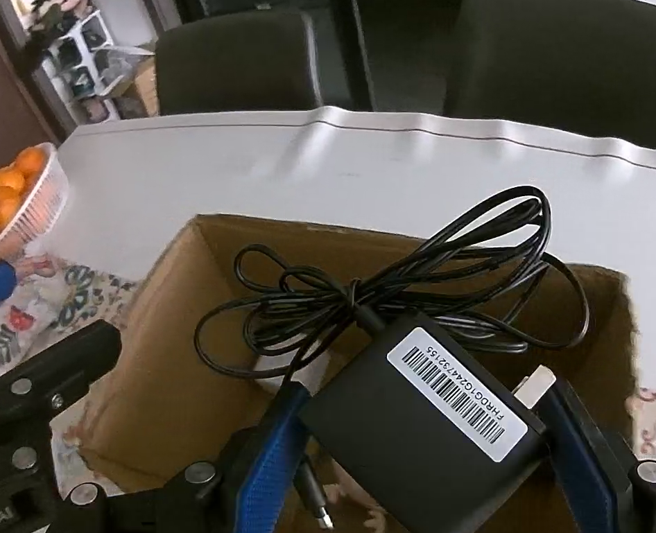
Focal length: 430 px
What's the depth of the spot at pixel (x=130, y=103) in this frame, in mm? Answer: 1707mm
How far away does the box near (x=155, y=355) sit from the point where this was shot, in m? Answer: 0.23m
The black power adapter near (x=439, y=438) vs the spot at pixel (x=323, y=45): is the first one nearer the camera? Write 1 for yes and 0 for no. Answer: 1
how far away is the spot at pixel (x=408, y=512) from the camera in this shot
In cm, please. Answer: 8cm
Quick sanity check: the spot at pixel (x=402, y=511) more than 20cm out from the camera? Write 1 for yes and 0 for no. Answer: 0
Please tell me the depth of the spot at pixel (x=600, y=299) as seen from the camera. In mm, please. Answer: 159mm
